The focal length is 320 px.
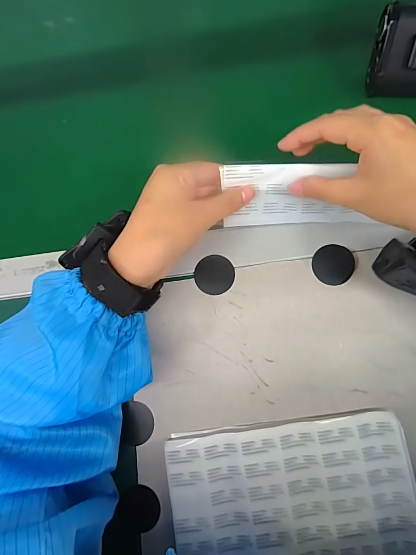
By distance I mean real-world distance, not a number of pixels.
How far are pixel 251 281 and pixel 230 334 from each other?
54mm

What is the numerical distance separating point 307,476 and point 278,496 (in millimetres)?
29

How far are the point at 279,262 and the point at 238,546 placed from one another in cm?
24.3

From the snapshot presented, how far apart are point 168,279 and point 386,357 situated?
0.682 ft

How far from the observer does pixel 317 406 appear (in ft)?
0.904

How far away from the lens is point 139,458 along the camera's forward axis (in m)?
0.288

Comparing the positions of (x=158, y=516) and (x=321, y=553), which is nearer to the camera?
(x=321, y=553)

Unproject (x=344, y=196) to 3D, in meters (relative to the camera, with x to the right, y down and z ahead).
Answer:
(0.093, -0.055, 0.215)

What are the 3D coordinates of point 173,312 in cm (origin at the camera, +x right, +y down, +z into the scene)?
(-3.3, 3.3, 30.3)

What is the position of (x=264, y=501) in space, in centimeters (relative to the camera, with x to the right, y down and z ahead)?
(4.7, 18.7, 26.2)

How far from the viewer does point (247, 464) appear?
26.6 centimetres

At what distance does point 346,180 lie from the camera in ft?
0.692

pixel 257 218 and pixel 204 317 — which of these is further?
pixel 204 317

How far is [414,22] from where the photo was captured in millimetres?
263

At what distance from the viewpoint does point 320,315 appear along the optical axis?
28.6 cm

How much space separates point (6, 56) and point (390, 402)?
0.767 m

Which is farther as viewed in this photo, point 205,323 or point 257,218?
point 205,323

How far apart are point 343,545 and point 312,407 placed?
10.6cm

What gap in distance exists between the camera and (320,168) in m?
0.236

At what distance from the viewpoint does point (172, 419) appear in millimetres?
290

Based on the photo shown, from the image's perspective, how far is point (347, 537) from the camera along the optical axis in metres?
0.253
